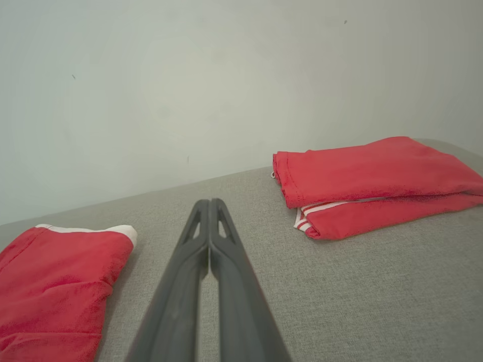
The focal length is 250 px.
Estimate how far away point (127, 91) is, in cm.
55.1
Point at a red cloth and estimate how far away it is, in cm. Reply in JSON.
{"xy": [393, 170], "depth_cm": 28.0}
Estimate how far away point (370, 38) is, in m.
0.490
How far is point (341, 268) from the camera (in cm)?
21.8
